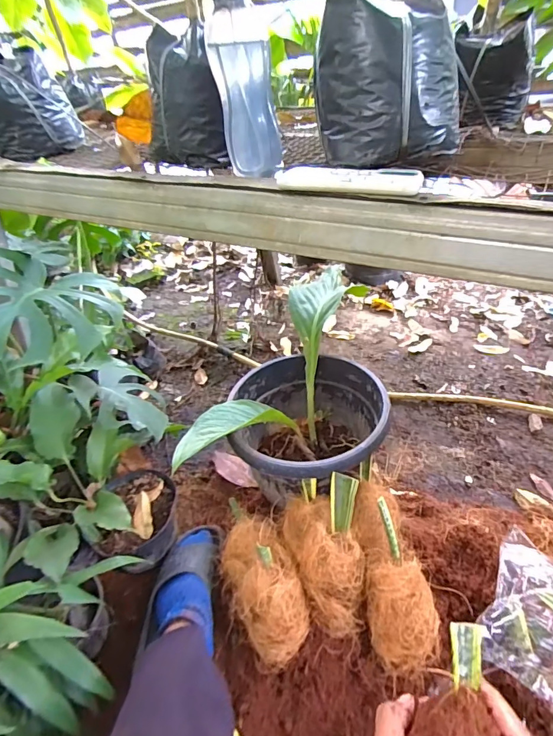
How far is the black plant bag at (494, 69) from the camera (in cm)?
75.4
